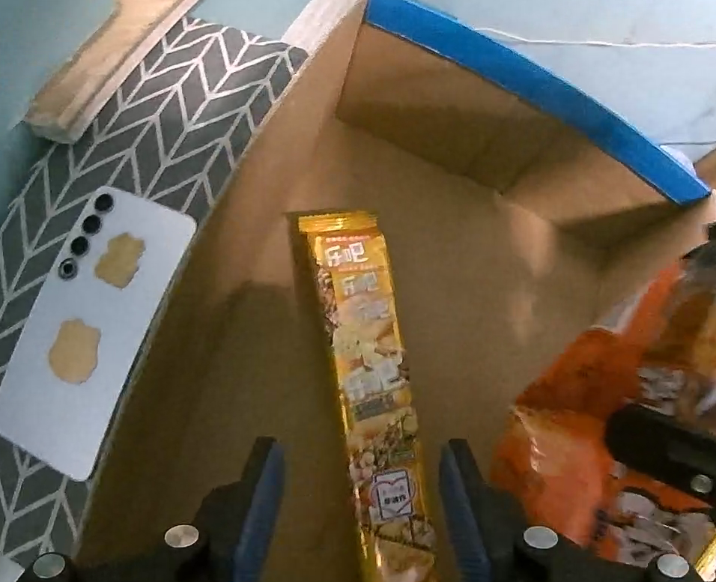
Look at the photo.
What depth does the camera see the phone seen at (91, 336) at, in mm? Use a full sentence.

Seen from the camera, the phone seen at (91, 336) lies at a depth of 216 mm.

What depth does the camera see the long yellow snack packet seen at (372, 396) at, in mm? Use a full sentence.

Seen from the camera, the long yellow snack packet seen at (372, 396) lies at a depth of 209 mm.

What depth does the camera see the cloth seen at (106, 141) at, in mm? Use a full sentence.

Seen from the camera, the cloth seen at (106, 141) lies at a depth of 254 mm.

What depth does the camera see the box seen at (436, 186) at, in mm? Use a full sentence.

Seen from the camera, the box seen at (436, 186) lies at a depth of 286 mm.

What depth does the camera see point (235, 168) at, in mm? Use a full sentence.

Seen from the camera, point (235, 168) lies at a depth of 145 mm.

